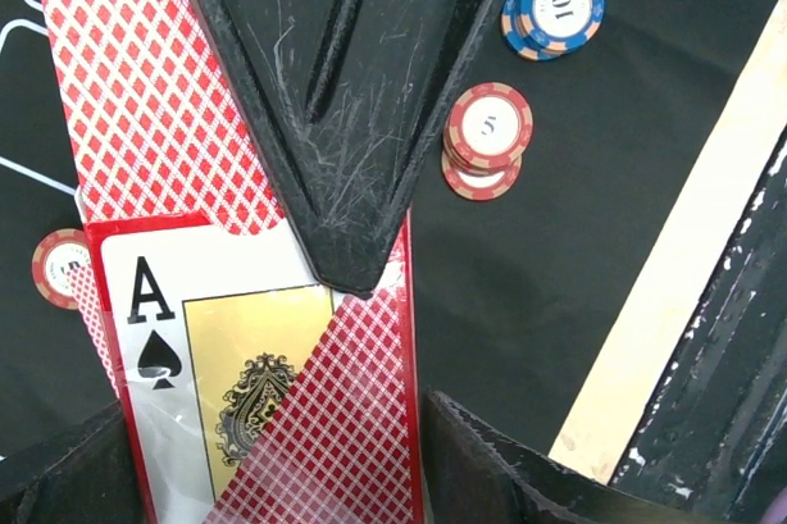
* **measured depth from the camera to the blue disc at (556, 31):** 26.2 centimeters
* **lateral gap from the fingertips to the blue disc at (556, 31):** 12.3 centimeters to the right
